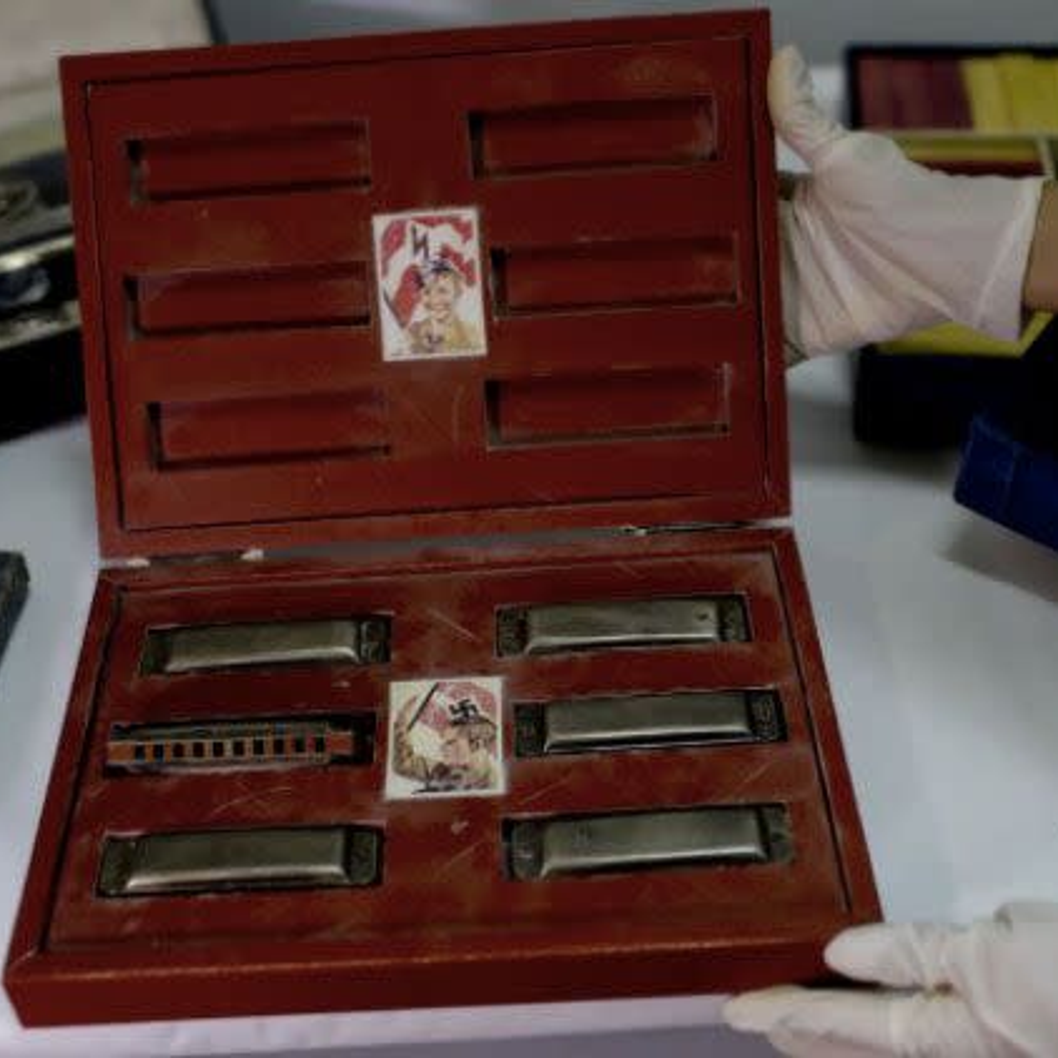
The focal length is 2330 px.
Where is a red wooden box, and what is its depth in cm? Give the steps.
Pixel: (434, 502)
Edges: (419, 999), (450, 36)
Apparent size = √((450 − 419)² + (999 − 36)²) = 963 px
Actual size ≈ 39.4 cm
Distance = focal length × actual size ÷ apparent size = 2330 × 39.4 ÷ 963 = 95.3 cm
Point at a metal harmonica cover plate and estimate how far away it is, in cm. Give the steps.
Pixel: (239, 861)
Edges: (101, 868), (379, 853)
Apparent size = √((379 − 101)² + (868 − 853)²) = 278 px
Actual size ≈ 10.4 cm
Distance = focal length × actual size ÷ apparent size = 2330 × 10.4 ÷ 278 = 87.2 cm
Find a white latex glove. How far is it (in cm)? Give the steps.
Pixel: (888, 234)
Edges: (770, 116), (1019, 322)
Apparent size = √((1019 − 770)² + (322 − 116)²) = 323 px
Actual size ≈ 13.6 cm
Distance = focal length × actual size ÷ apparent size = 2330 × 13.6 ÷ 323 = 98.1 cm
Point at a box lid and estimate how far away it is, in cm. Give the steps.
Pixel: (429, 284)
Edges: (83, 309), (775, 259)
Apparent size = √((775 − 83)² + (309 − 259)²) = 694 px
Actual size ≈ 28.6 cm
Distance = focal length × actual size ÷ apparent size = 2330 × 28.6 ÷ 694 = 96.0 cm
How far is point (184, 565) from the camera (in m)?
0.985
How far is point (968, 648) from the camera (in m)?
0.984
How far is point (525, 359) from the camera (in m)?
0.961
